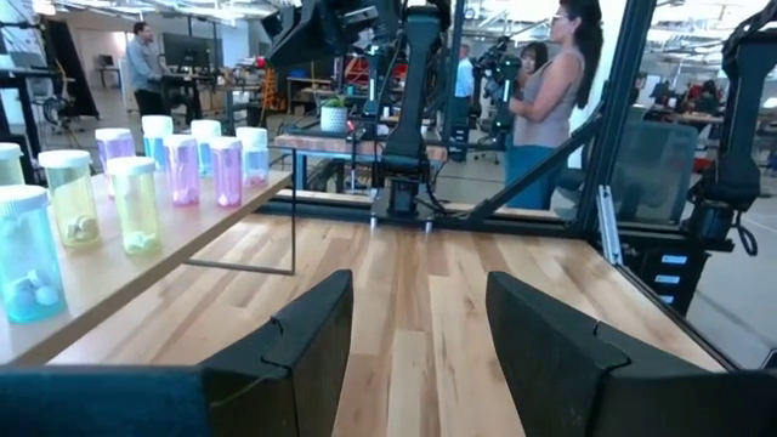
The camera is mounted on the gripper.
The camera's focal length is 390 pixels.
[request] Forward gap along the tool axis between gripper tips and the pink bottle at pixel (182, 169)? A rough figure will do.
[reply] 247 mm
[request] how far in front of the tool tip is the white cap at pixel (57, 158), along the approach
A rough figure will do.
[reply] 149 mm
[request] wrist view, how much up or down to line the jaws with the white cap at pixel (57, 158)? A rough figure will do.
[reply] Up 9 mm
[request] I'm aiming for the white cap at pixel (57, 158): left or right from here?
[reply] Left
[request] To get my fingers lined up with the pink bottle at pixel (182, 169), which way and how far do I move sideways? A rough figure will do.
[reply] Left 197 mm
